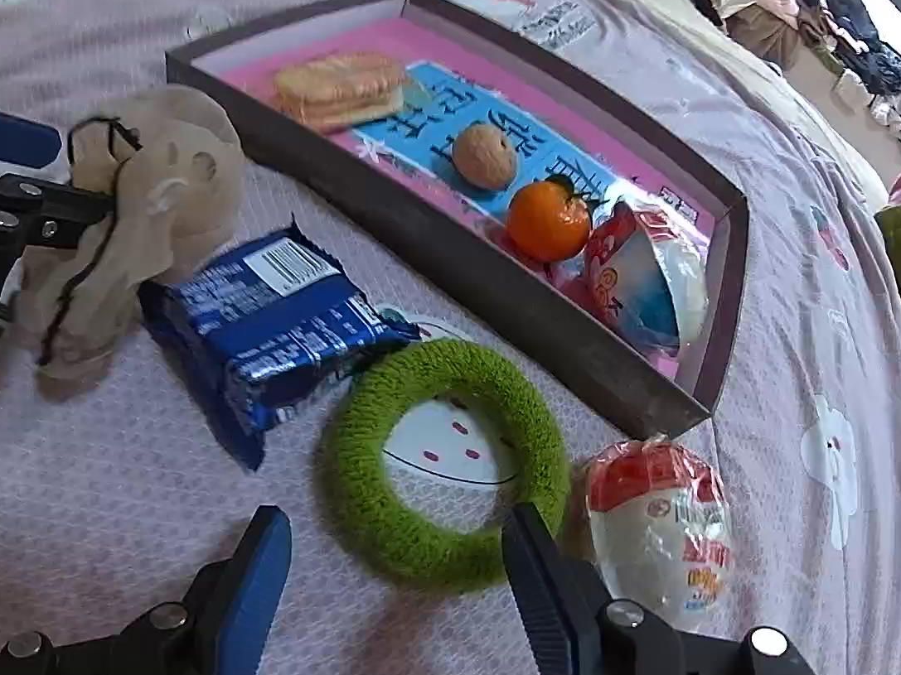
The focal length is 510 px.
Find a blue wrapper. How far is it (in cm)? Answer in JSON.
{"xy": [269, 324], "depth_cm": 13.7}
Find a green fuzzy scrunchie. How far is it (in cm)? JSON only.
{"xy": [403, 544], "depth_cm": 12.3}
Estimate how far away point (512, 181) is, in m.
0.225
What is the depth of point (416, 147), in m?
0.241
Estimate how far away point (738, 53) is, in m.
0.845
